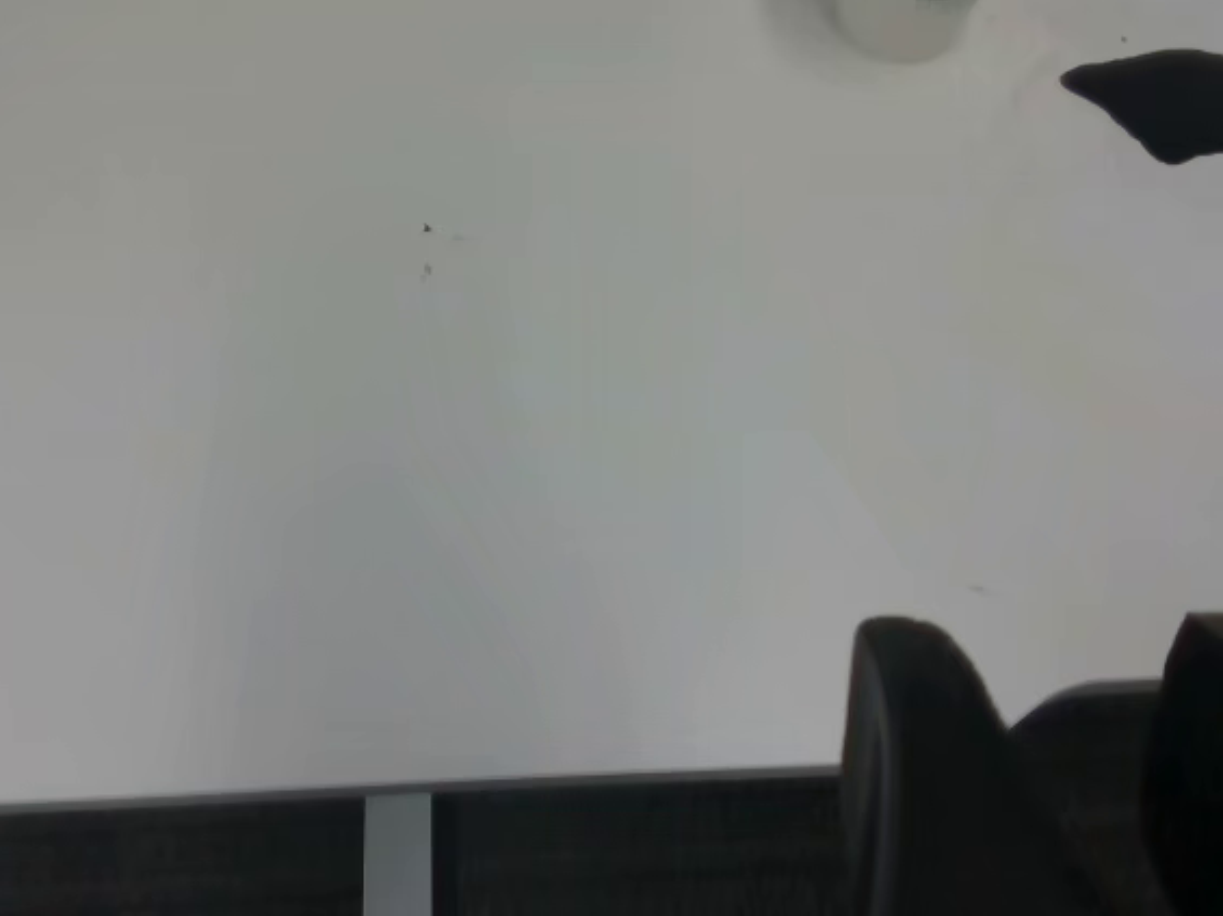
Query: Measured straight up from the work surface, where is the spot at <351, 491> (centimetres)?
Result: 0.0 cm.
